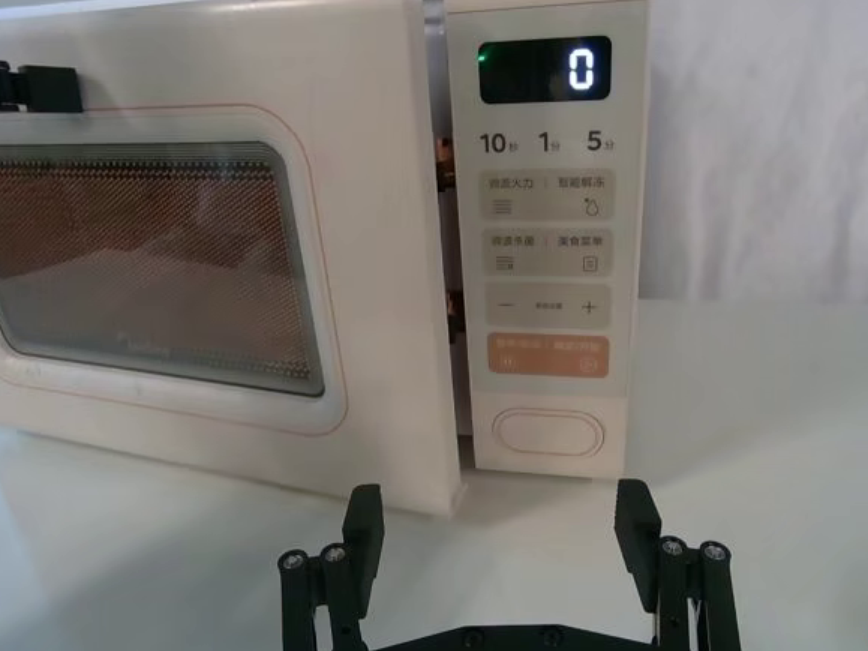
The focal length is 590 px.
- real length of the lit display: 2 inches
